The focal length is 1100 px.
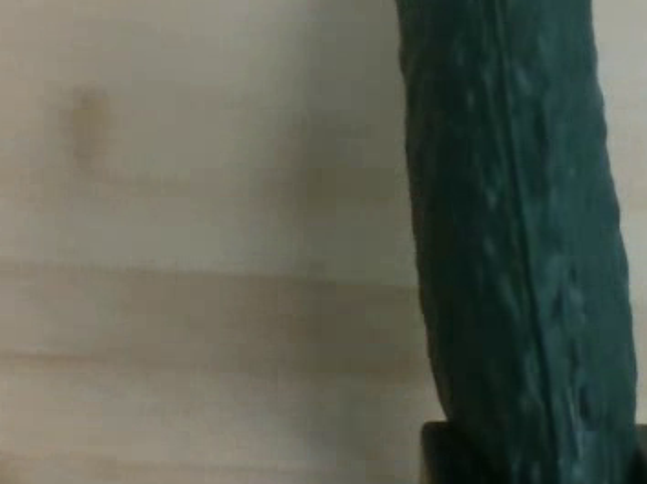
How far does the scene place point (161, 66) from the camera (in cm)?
25.7

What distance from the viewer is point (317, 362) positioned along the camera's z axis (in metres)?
0.241

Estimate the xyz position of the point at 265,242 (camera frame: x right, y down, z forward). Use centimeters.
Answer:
(-1.3, 0.0, 24.7)

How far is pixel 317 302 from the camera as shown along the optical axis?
0.244m

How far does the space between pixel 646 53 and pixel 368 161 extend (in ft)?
0.223

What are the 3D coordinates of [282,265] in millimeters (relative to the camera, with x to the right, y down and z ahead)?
(-9, 5, 246)

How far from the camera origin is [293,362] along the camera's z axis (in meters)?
0.241

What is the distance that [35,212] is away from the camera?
0.823ft

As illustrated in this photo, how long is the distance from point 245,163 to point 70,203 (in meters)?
0.040

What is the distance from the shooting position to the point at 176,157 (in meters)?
0.252

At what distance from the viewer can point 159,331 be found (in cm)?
24.4

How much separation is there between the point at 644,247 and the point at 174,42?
0.381 feet

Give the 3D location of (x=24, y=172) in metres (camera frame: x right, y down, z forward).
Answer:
(-0.067, -0.015, 0.253)

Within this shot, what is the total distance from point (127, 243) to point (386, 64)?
7.1cm

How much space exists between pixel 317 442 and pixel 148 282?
0.051 metres

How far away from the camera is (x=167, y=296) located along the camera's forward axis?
0.804ft

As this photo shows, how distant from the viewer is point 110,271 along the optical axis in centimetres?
24.7

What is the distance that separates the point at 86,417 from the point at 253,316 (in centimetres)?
4.2
